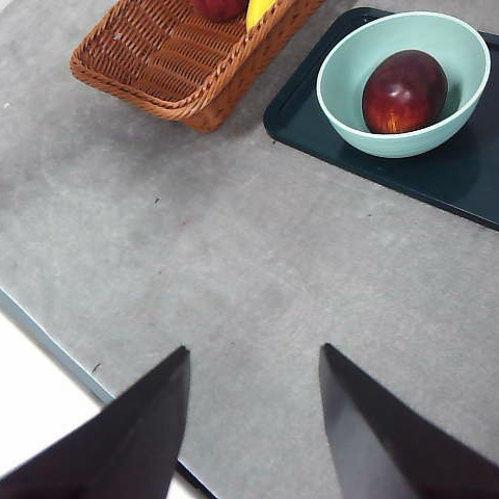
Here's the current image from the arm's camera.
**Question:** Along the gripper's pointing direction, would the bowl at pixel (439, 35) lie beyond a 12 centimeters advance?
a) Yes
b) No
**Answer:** a)

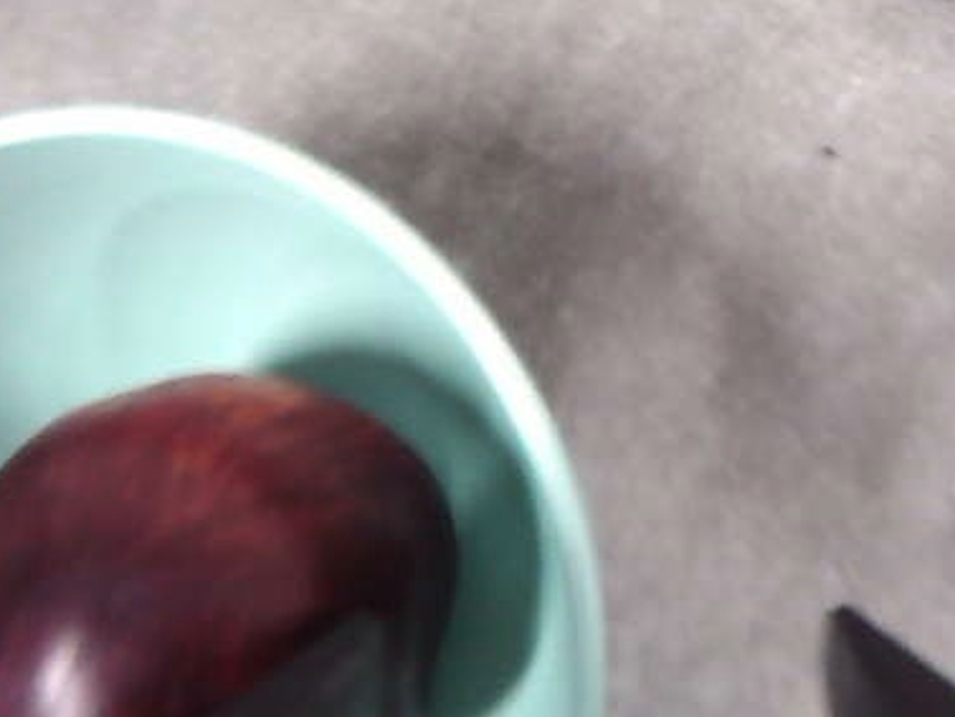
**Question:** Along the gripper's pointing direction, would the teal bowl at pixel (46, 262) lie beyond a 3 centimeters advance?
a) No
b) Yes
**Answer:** b)

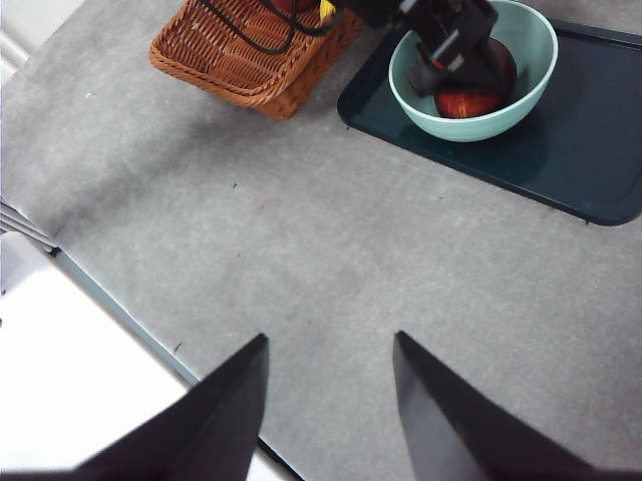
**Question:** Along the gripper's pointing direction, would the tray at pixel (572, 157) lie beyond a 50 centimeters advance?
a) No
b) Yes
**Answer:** a)

